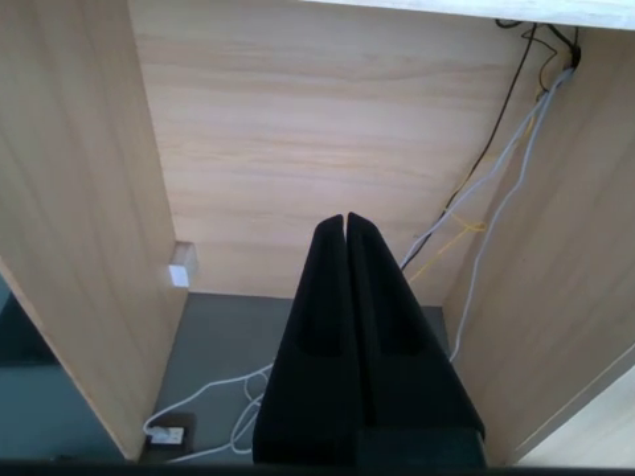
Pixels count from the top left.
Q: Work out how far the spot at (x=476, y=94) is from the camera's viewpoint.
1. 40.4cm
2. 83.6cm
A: 2
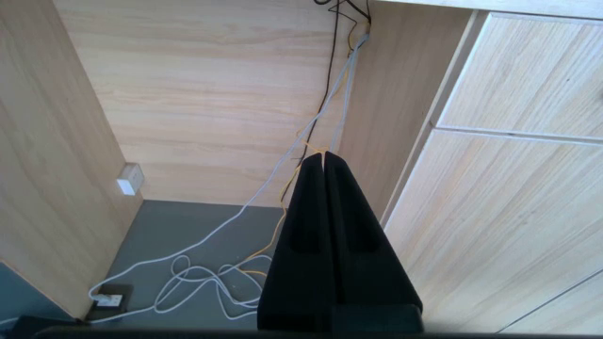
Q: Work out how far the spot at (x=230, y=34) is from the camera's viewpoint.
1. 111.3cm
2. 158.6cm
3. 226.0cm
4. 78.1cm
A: 4
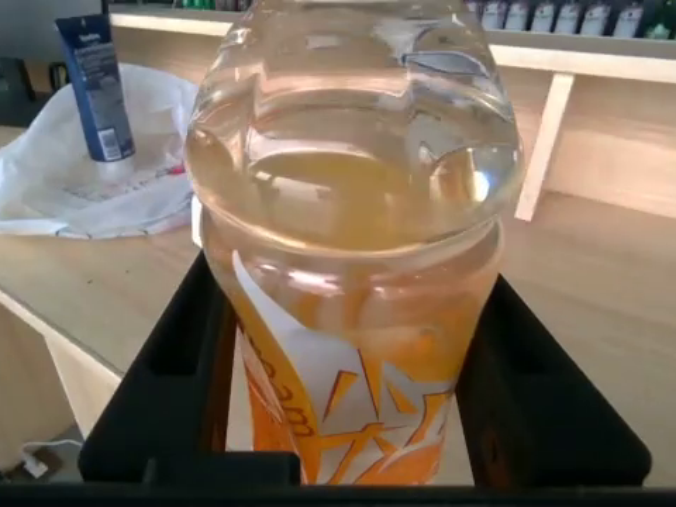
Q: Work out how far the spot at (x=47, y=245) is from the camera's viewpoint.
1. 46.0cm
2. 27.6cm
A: 1
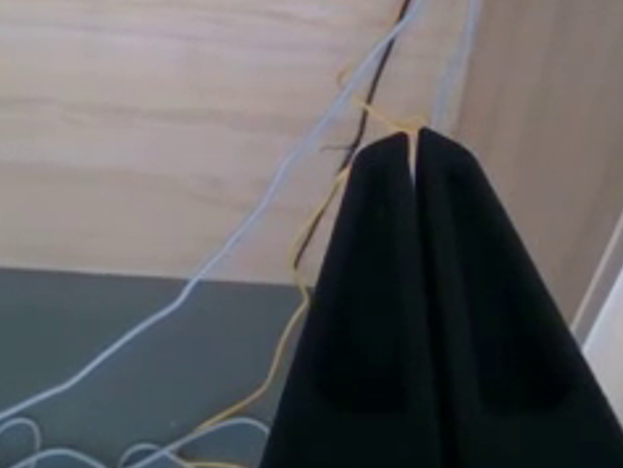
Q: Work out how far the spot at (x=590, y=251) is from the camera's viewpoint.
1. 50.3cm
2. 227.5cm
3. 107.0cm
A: 1
